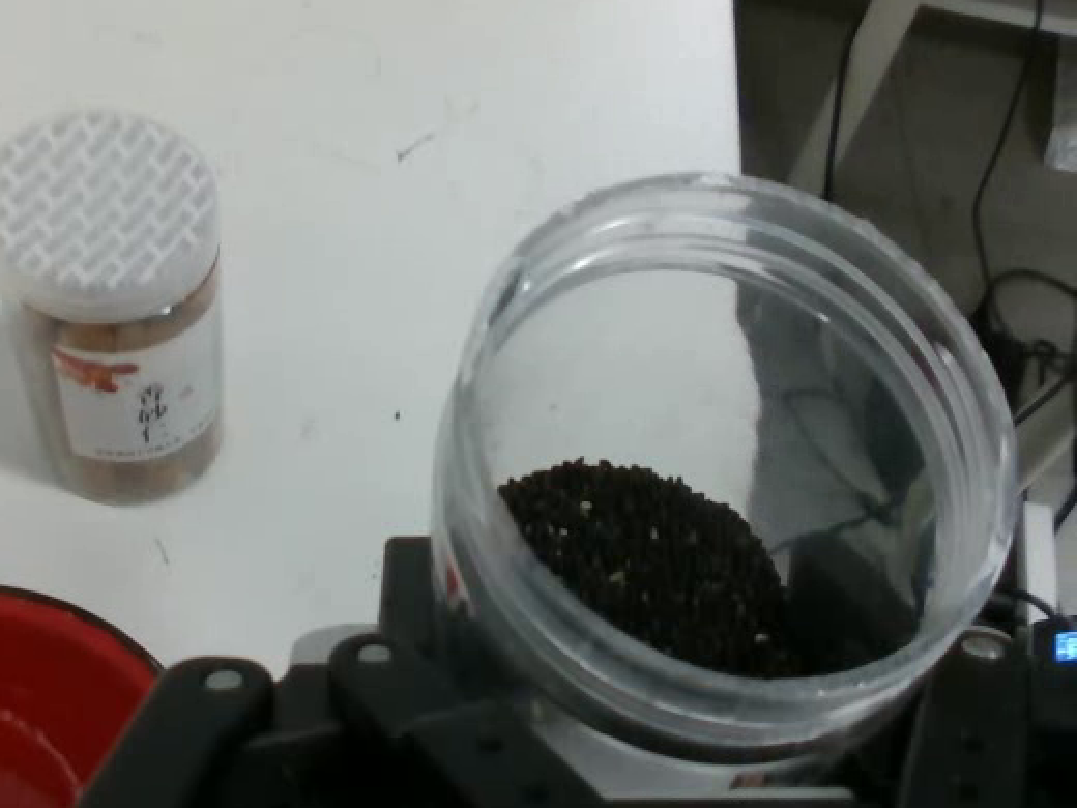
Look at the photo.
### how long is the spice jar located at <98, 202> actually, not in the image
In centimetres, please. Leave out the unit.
13.0

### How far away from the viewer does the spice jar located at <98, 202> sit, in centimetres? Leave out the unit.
34.6

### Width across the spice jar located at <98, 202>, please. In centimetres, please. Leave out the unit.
5.9

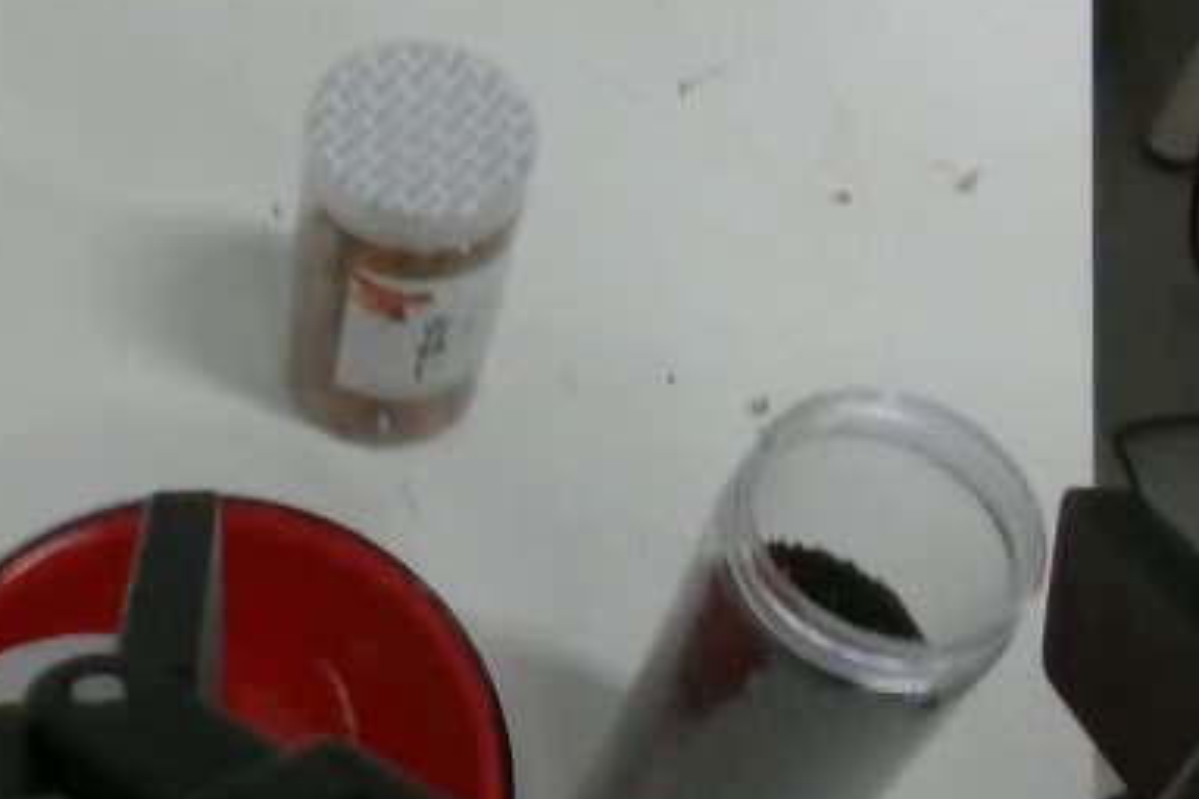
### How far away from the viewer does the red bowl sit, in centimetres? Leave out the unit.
50.9

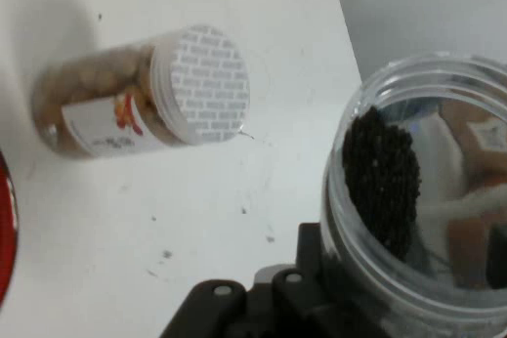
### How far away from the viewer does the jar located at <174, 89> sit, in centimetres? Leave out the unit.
30.1

